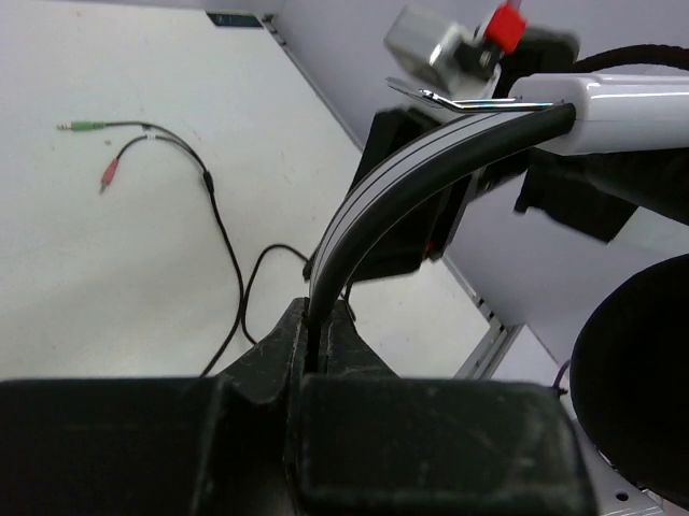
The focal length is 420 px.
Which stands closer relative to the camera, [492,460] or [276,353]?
[492,460]

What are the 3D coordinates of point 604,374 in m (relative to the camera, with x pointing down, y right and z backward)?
(0.045, 0.106, -0.166)

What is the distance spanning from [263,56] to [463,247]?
1.579ft

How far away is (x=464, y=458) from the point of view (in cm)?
3.1

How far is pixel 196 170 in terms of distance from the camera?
0.522 m

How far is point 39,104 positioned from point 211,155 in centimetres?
18.8

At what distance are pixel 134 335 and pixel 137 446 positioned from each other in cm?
40.6

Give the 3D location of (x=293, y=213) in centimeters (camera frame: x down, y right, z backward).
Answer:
(-6.7, -5.9, -58.0)

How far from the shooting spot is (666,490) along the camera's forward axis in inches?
5.56

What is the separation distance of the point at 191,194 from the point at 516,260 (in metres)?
0.532

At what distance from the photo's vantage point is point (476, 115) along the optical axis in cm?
10.5

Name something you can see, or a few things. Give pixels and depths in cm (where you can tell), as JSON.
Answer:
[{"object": "green plug", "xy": [81, 126], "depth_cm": 45.8}, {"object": "red plug", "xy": [109, 173], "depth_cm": 45.1}, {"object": "band", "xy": [431, 161]}]

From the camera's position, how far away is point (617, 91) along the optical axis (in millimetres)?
94

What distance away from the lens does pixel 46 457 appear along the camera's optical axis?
0.101 ft

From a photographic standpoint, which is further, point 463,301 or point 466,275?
point 466,275

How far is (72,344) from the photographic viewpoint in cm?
36.2

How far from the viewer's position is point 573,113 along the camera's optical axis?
0.313 feet

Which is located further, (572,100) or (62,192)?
(62,192)
